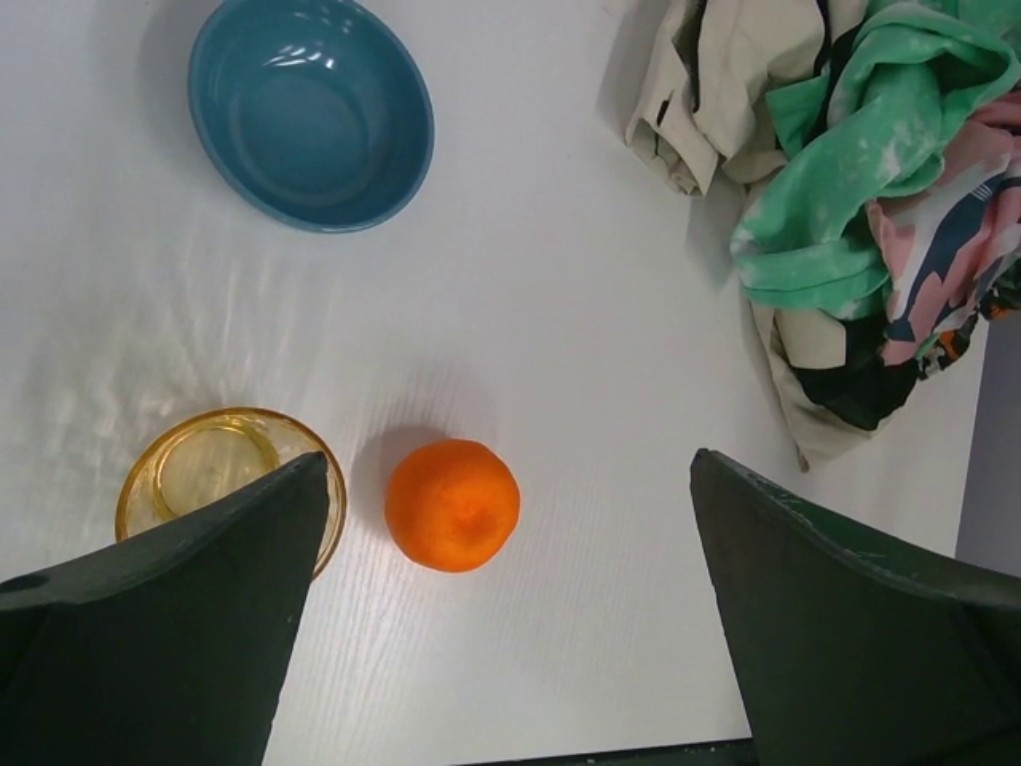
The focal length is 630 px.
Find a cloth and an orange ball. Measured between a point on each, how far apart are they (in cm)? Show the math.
Cloth: at (922, 67), depth ~ 43.4 cm
Orange ball: at (452, 493), depth ~ 33.0 cm
Offset across the image ~ 42.6 cm
Depth offset = 43.4 - 33.0 = 10.4 cm
Total distance = sqrt(offset across the image**2 + depth offset**2) = sqrt(42.6**2 + 10.4**2) = 43.9 cm
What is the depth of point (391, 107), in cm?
33.6
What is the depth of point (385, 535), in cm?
36.8
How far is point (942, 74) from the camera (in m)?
0.44
